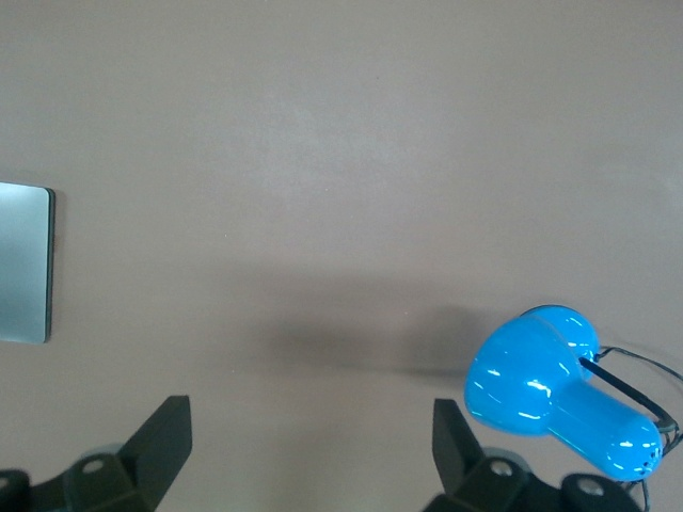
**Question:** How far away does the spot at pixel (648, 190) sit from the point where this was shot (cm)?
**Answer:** The camera is 56.6 cm from the spot at pixel (648, 190).

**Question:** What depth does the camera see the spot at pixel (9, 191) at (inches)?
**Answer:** Roughly 20.7 in from the viewpoint.

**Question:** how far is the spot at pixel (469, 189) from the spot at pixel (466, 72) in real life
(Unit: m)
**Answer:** My estimate is 0.152 m.

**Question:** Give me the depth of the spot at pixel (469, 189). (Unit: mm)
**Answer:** 557 mm or so.

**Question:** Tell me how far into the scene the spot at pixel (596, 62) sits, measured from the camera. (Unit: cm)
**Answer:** Approximately 54.0 cm.

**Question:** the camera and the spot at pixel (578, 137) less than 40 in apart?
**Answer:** yes

